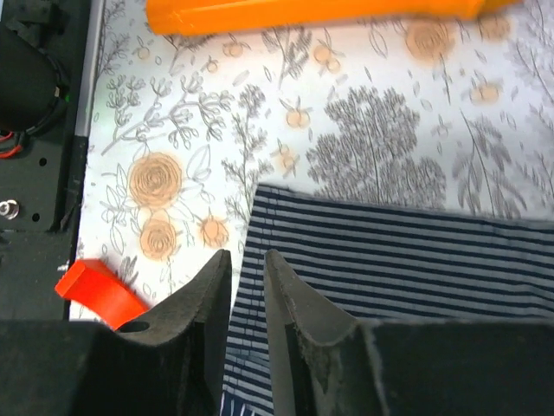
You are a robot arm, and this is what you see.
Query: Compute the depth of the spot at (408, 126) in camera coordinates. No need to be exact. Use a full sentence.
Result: Relative to the camera, the spot at (408, 126) sits at a depth of 24 cm.
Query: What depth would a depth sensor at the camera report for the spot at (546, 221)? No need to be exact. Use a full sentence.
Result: From the viewpoint of this photo, the spot at (546, 221) is 23 cm away.
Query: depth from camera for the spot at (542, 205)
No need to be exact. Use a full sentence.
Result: The depth of the spot at (542, 205) is 23 cm.
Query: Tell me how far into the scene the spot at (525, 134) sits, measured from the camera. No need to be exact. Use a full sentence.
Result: The spot at (525, 134) is at a depth of 24 cm.
